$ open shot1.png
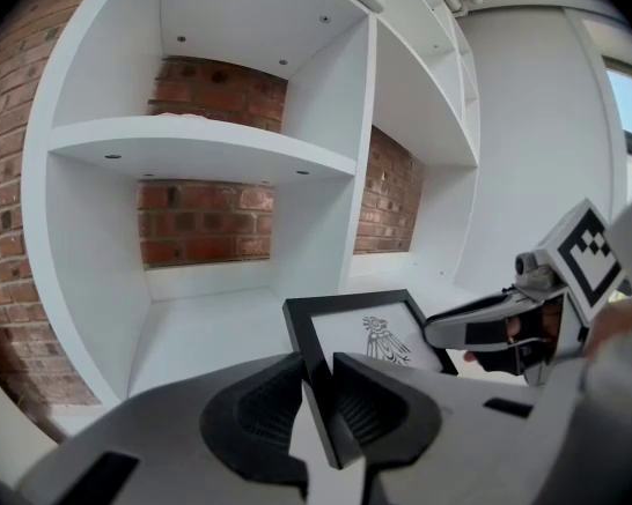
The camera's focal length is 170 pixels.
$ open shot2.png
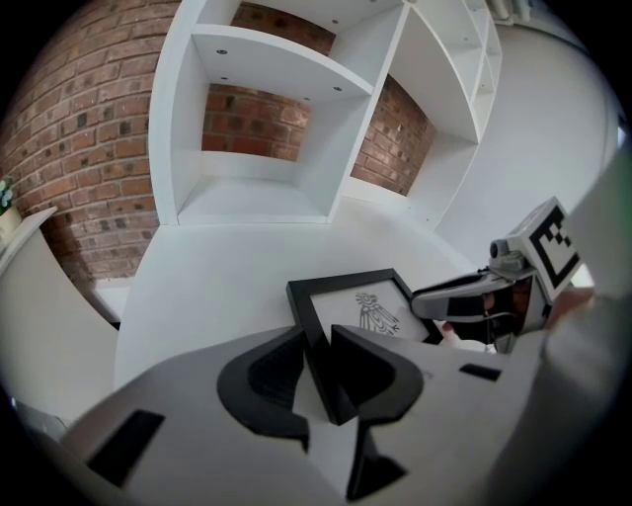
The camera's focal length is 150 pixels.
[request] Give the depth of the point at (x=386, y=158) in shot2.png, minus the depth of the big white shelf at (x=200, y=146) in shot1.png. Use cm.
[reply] 53.3 centimetres
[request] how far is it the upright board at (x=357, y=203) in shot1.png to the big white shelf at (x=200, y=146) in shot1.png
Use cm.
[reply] 15.2 centimetres
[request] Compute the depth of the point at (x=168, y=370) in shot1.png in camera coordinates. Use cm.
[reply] 14.5 centimetres
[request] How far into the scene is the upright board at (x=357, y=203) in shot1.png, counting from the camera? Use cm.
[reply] 18.4 centimetres
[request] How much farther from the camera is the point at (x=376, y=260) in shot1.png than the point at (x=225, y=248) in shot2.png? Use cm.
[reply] 48.3 centimetres
